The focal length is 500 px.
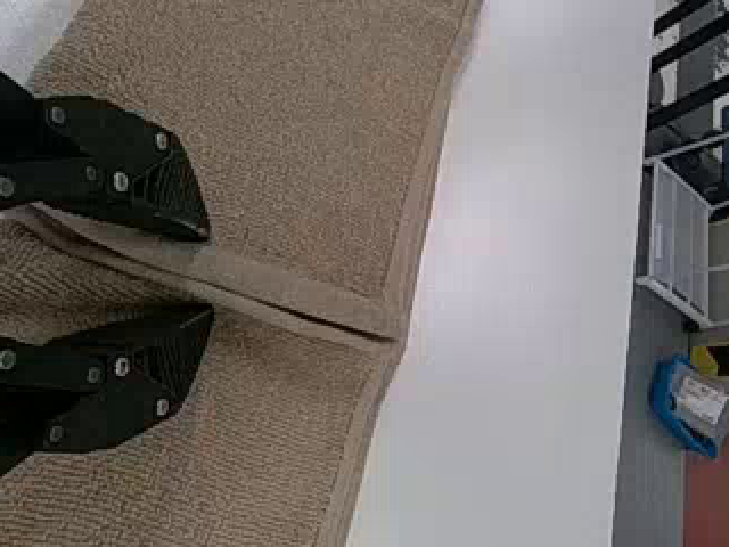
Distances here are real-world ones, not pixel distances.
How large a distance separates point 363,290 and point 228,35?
133mm

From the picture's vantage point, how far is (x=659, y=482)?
5.256 ft

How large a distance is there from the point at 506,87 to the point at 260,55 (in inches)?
7.15

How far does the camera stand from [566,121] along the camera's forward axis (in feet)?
1.19

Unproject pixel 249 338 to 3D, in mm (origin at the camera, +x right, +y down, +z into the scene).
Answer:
(-47, 27, 206)

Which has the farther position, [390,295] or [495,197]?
[495,197]

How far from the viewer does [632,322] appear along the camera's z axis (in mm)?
1711

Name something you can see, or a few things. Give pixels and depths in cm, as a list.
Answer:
- towel (310, 147): 23.6 cm

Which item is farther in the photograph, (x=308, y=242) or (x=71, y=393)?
(x=308, y=242)

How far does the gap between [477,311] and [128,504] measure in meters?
0.19

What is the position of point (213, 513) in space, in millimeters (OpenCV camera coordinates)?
(-57, 91, 188)

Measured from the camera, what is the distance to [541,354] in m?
0.29

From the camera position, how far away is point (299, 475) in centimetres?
20.5

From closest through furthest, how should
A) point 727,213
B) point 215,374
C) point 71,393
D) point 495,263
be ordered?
1. point 71,393
2. point 215,374
3. point 495,263
4. point 727,213

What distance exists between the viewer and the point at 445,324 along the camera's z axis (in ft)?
0.87

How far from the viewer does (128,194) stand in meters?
0.15

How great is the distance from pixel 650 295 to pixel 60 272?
78.76 inches

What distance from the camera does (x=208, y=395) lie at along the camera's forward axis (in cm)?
19.6
